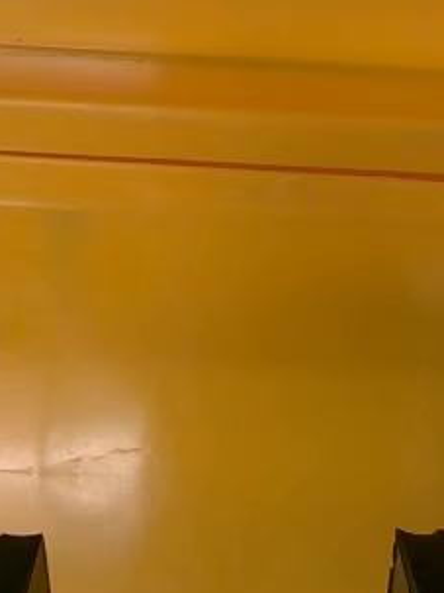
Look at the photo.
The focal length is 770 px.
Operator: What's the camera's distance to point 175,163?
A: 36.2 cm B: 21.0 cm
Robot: B: 21.0 cm
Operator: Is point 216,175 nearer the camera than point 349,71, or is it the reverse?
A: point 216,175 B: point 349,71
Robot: A: point 216,175
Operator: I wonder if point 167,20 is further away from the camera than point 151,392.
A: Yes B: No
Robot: B: No
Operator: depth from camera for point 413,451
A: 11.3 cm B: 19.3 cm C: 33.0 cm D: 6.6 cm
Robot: C: 33.0 cm
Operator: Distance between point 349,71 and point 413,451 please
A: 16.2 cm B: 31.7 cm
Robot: A: 16.2 cm
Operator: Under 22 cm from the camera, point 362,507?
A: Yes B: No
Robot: B: No
